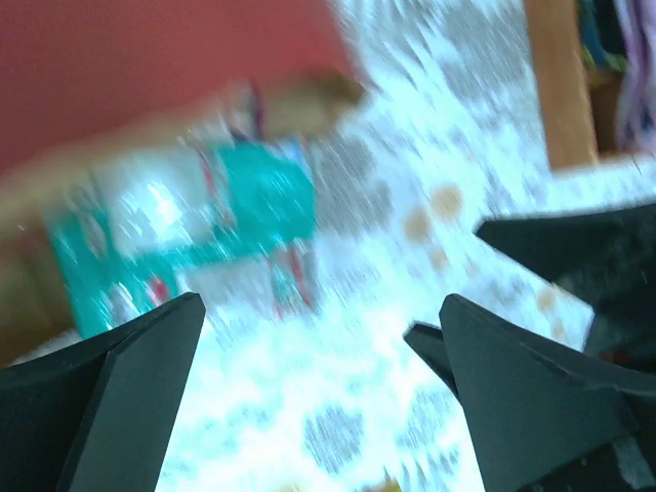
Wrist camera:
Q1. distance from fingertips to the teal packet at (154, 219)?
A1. 140 mm

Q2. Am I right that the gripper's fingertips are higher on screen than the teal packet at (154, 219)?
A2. no

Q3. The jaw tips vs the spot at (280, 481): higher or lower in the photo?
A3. higher

